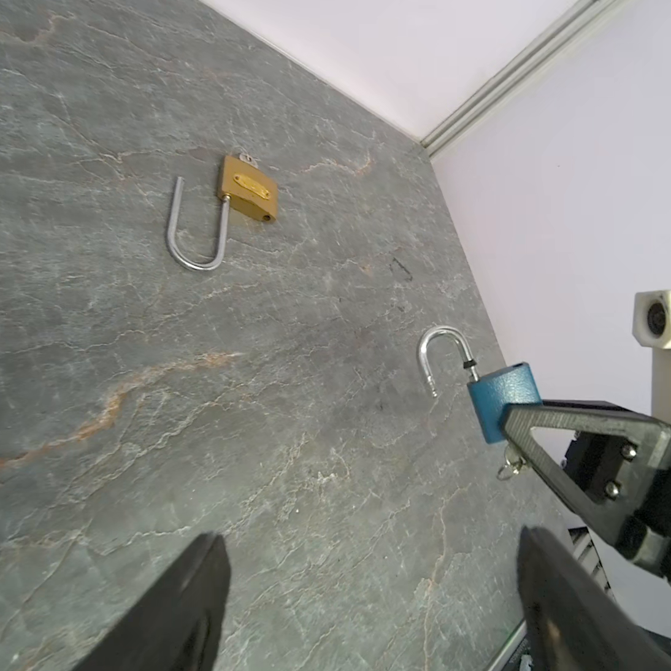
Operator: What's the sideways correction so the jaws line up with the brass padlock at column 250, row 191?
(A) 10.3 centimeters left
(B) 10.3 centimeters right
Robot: A
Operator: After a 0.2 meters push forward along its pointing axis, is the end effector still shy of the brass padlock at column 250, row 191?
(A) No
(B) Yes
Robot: B
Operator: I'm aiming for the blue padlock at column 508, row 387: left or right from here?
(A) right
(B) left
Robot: A
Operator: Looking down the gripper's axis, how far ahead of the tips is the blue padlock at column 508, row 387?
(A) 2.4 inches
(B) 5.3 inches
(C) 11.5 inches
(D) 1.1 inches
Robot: B
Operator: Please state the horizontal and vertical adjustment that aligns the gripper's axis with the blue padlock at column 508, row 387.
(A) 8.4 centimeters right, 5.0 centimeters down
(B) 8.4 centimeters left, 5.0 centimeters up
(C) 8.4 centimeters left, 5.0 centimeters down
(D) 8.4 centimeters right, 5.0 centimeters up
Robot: A
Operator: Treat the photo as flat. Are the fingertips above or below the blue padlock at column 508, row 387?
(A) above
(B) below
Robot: B
